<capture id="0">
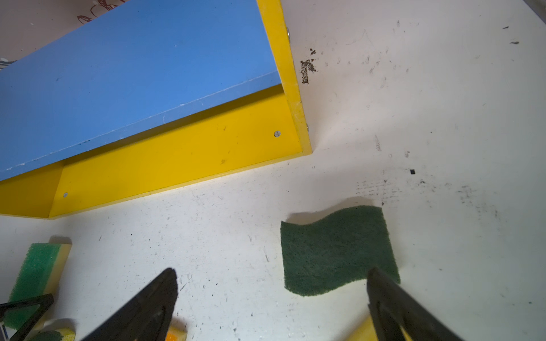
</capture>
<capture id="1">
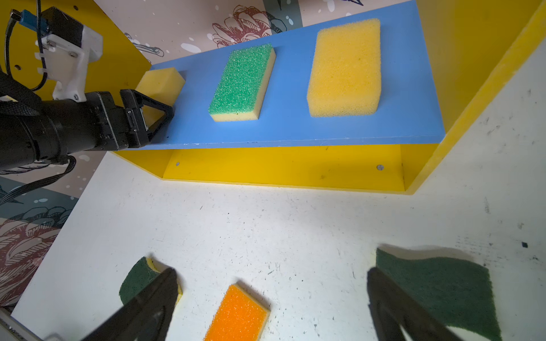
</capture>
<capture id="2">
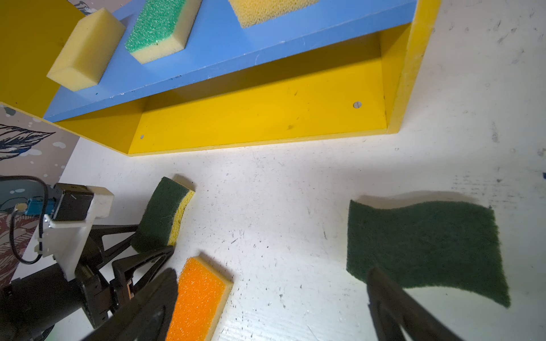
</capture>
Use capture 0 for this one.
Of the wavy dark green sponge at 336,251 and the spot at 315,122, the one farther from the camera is the spot at 315,122.
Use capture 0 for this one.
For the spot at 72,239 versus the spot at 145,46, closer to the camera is the spot at 145,46.
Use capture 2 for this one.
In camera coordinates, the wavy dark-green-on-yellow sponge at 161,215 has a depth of 30.3cm.
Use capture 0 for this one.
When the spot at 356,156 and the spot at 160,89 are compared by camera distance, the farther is the spot at 356,156.
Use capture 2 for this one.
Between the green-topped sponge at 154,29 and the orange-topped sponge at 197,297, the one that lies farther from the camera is the orange-topped sponge.
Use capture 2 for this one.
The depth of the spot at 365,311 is 18.2cm.
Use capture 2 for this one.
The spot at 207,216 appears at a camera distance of 29.1cm.
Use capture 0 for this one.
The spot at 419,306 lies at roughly 6.9cm from the camera.
